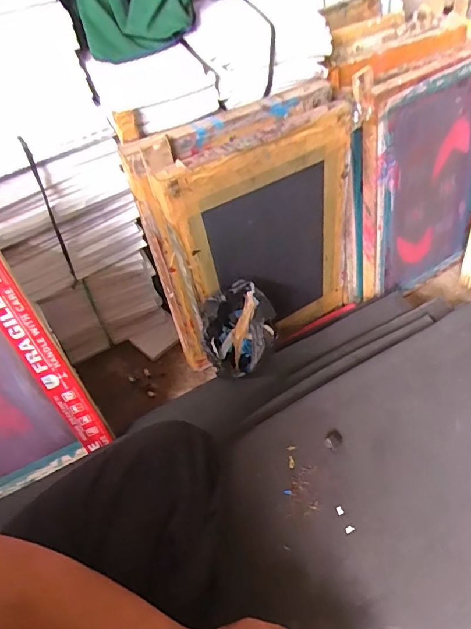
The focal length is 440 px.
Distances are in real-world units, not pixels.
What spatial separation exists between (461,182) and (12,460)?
105.5cm

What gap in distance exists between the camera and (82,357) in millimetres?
1055

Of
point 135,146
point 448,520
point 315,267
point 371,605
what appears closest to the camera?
point 371,605

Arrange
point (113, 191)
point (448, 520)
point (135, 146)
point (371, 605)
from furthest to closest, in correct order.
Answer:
point (113, 191) → point (135, 146) → point (448, 520) → point (371, 605)

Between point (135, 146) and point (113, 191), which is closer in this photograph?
point (135, 146)

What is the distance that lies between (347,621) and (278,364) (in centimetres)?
46.3

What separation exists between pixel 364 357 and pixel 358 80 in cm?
46.6

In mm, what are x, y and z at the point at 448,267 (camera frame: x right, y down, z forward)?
(546, -112, 1121)

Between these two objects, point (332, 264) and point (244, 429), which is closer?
point (244, 429)

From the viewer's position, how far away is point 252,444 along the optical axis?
69.3 centimetres

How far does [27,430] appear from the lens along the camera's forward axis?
72.4cm

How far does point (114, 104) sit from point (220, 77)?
0.552 ft

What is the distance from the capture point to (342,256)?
979mm

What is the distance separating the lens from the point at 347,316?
0.939 meters

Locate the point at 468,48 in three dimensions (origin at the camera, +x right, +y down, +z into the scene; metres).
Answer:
(0.434, -0.472, 0.882)

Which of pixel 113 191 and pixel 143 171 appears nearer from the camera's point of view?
pixel 143 171

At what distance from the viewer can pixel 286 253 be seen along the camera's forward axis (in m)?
0.917

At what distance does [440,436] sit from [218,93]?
641 mm

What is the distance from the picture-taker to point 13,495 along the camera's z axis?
0.736 meters

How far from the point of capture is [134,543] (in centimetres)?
50.0

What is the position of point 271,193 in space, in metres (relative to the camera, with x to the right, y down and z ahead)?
(0.067, -0.193, 0.804)

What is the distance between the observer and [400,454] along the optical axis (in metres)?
0.677

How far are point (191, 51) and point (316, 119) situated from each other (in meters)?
0.208
